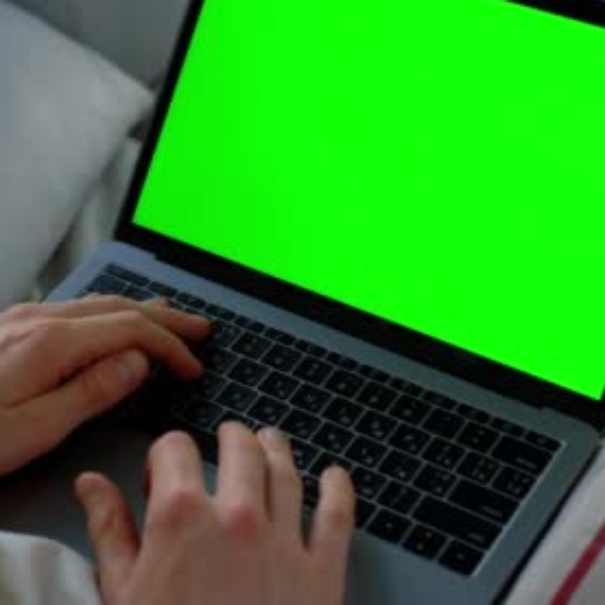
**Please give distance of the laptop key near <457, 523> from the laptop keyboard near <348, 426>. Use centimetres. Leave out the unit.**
8.8

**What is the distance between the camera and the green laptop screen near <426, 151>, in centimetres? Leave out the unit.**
131.4

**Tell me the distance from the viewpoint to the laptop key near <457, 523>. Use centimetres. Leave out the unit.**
121.6

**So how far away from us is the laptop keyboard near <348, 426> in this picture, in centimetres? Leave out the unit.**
127.5

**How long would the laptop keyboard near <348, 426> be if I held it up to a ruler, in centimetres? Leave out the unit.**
25.1

